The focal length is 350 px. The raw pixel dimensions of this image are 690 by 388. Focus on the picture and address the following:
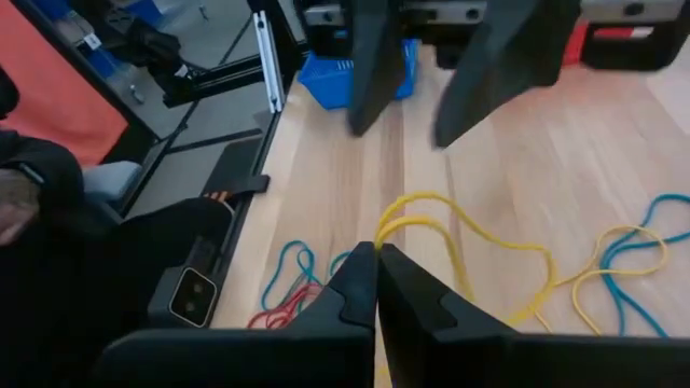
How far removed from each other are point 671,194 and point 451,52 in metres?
0.21

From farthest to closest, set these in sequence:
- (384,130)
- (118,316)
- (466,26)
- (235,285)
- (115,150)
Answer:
(115,150)
(118,316)
(384,130)
(235,285)
(466,26)

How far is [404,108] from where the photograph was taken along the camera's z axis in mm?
433

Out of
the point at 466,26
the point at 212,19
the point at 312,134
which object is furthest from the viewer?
the point at 212,19

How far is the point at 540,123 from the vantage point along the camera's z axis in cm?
34.4

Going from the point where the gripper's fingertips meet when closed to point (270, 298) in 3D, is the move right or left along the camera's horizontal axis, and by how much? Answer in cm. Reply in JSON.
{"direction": "left", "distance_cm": 8.0}

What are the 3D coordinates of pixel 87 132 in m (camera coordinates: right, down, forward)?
(-1.451, -0.357, 1.943)

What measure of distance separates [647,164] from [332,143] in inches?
12.04

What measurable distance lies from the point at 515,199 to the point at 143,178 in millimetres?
2357

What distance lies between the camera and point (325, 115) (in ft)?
1.59

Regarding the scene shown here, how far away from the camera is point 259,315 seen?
30.9 centimetres

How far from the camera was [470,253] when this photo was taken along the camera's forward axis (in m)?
0.28

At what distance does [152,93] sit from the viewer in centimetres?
314.3

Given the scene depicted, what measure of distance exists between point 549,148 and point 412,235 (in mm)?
152

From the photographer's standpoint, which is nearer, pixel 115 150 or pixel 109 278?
pixel 109 278

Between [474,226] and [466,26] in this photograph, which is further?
[474,226]

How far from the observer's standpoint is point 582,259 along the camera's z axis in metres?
0.25

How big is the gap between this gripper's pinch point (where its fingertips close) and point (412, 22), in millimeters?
126

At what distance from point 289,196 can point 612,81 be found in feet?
1.17

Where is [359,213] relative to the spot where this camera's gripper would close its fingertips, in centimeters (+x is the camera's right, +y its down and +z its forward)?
(0.3, 0.0, 23.9)

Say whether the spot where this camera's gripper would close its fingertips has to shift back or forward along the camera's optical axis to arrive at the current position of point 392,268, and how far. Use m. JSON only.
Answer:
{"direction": "back", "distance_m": 0.024}

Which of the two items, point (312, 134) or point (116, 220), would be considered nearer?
point (312, 134)

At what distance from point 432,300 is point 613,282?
0.770 ft

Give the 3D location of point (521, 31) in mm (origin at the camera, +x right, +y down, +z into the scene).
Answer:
(66, -62, 131)

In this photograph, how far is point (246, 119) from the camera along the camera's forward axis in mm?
2288

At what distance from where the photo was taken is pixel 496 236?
0.28 metres

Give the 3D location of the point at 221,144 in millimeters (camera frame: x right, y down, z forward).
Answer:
(-778, -316, 2176)
